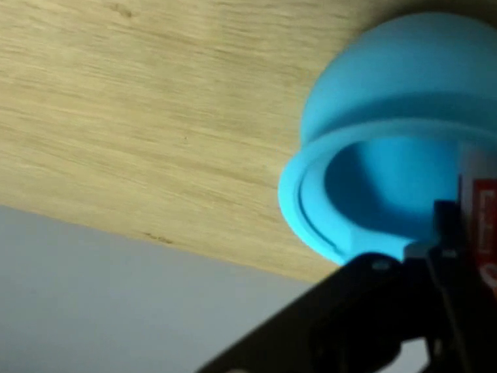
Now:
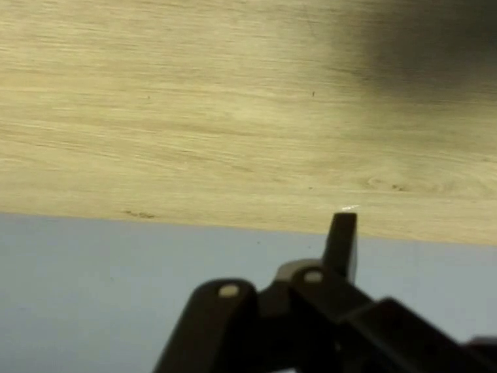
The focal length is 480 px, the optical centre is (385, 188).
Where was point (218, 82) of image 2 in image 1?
[259, 137]
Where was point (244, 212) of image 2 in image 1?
[264, 256]
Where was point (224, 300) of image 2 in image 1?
on the gripper
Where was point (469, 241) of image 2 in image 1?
hidden
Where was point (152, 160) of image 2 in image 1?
[180, 194]
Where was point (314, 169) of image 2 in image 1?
hidden
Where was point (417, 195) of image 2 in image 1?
hidden
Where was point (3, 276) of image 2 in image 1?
[23, 255]
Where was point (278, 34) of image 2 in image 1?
hidden
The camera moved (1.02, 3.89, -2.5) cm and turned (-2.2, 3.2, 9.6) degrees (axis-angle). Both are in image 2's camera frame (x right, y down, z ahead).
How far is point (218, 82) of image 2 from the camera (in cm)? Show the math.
Match in image 1: (259, 137)
Lens distortion: small
Corrected for the turn = (259, 137) rotated by (2.2, -3.2, -9.6) degrees = (221, 142)
Shift in y = 142 − 82 = 60 px
Pixels from centre = 142 − 188 = -46 px
Depth = (focal length × move down − pixels from centre × move ahead) / shift = (480 × 3.89 − (-46) × (-2.5)) / 60 = (1867.2 − 115) / 60 = 1752.2 / 60 = 29.2 cm
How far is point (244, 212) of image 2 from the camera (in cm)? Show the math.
Match in image 1: (264, 256)
Lens distortion: small
Corrected for the turn = (264, 256) rotated by (2.2, -3.2, -9.6) degrees = (248, 260)
Shift in y = 260 − 212 = 48 px
Pixels from centre = 260 − 188 = 72 px
Depth = (focal length × move down − pixels from centre × move ahead) / shift = (480 × 3.89 − 72 × (-2.5)) / 48 = (1867.2 − (-180)) / 48 = 2047.2 / 48 = 42.6 cm
